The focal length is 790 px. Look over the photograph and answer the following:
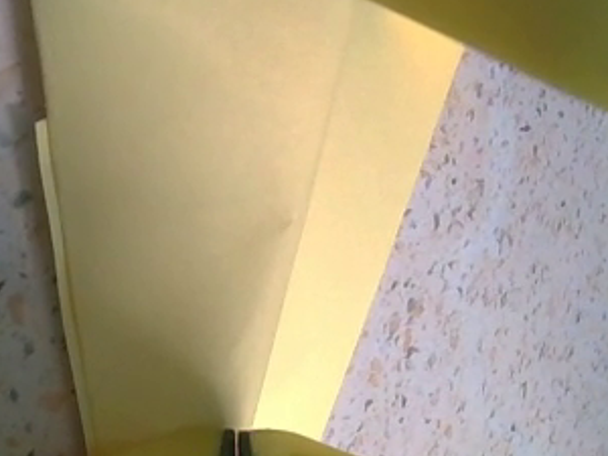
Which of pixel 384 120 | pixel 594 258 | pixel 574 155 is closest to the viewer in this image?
pixel 384 120

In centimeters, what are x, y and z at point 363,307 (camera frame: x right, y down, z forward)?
(0.9, 1.2, 12.9)

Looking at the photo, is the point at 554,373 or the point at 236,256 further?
the point at 554,373

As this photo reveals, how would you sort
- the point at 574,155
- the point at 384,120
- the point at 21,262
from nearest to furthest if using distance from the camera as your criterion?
the point at 21,262 → the point at 384,120 → the point at 574,155

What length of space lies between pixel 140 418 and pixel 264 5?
0.05m

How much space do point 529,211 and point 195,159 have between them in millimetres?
119

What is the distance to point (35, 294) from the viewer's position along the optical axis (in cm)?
7.6

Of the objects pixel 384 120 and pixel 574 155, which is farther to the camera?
pixel 574 155

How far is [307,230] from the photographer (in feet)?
0.36

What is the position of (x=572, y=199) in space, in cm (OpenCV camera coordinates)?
(6.9, -0.8, 21.1)

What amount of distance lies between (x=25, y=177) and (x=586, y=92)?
50 mm

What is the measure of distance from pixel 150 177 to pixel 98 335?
18 mm

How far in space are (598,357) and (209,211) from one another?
204mm

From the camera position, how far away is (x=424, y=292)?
0.486ft

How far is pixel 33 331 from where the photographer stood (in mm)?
76

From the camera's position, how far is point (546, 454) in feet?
0.76

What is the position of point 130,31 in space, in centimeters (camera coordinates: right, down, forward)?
(-1.7, -1.9, 7.5)

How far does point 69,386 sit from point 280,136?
37mm

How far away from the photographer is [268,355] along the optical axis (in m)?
0.11

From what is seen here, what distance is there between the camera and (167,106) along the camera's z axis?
8.0cm

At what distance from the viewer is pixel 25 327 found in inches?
2.97

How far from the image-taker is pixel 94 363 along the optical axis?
83 mm

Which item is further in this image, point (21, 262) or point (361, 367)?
point (361, 367)
